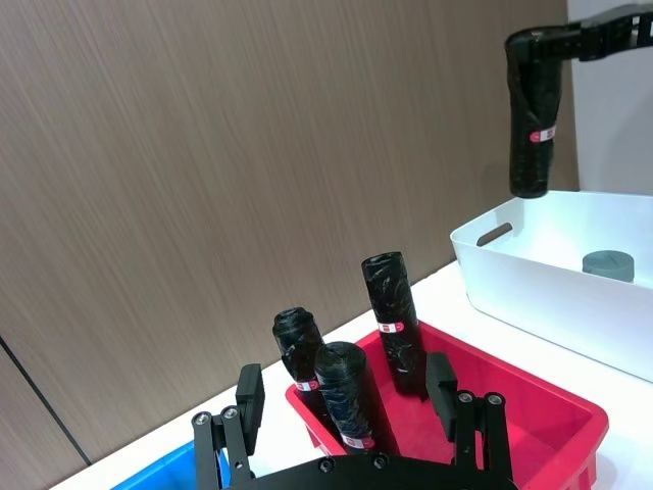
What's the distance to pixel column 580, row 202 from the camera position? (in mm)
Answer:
562 mm
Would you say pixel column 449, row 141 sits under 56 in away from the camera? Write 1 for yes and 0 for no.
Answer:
1
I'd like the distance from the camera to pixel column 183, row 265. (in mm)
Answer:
522 mm
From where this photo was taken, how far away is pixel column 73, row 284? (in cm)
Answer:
46.9 cm
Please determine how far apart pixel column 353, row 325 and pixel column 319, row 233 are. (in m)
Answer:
0.163 m
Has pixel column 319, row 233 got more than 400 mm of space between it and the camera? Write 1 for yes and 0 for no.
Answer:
1
